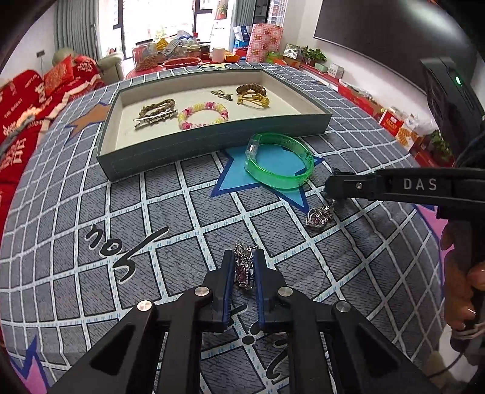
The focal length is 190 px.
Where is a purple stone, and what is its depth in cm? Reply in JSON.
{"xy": [241, 270], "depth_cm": 12.3}
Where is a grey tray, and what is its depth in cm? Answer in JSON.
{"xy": [212, 142], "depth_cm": 18.2}
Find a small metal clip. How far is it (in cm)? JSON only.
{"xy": [221, 95], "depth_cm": 27.6}
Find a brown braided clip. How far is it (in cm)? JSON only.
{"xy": [156, 112], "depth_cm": 21.7}
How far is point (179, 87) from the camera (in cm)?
27.9
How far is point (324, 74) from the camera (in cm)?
157.8
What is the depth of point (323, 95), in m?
0.364
